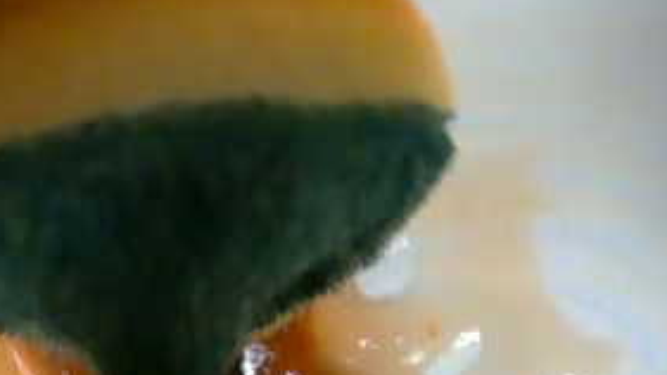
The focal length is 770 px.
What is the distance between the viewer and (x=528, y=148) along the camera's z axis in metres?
0.104

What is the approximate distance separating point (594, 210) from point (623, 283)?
0.011 metres

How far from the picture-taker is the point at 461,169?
103 millimetres

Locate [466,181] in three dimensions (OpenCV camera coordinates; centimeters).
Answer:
(1.6, -0.1, 10.3)

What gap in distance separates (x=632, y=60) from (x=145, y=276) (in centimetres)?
6.8

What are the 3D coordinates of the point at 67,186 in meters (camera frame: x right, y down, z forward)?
(-0.026, 0.000, 0.072)

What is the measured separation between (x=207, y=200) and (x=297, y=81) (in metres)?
0.016

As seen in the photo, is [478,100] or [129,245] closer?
[129,245]

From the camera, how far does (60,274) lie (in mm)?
72

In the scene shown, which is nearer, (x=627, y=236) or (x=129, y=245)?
(x=129, y=245)

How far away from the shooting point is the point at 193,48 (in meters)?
0.077

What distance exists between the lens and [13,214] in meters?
0.072

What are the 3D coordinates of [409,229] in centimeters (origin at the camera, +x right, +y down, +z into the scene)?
(0.9, 0.5, 10.3)

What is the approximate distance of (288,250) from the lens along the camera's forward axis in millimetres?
79

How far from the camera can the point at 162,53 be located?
0.076 meters

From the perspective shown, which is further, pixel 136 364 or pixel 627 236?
pixel 627 236

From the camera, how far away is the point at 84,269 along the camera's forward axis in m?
0.072

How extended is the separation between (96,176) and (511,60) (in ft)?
0.179

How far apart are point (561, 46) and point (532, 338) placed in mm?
39

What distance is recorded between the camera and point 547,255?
10.9 centimetres

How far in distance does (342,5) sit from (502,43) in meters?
0.023
